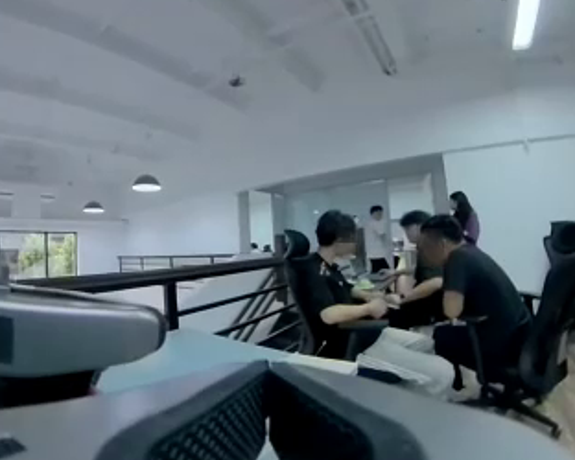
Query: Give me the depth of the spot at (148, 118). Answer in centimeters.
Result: roughly 431.6 cm
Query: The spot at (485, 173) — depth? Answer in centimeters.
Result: roughly 279.3 cm
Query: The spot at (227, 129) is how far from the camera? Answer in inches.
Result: roughly 190.1 in
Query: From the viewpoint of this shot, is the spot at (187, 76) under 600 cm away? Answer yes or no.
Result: yes
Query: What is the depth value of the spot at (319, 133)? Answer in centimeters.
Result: roughly 391.2 cm
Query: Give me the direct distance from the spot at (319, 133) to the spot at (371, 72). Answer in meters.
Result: roughly 1.105 m
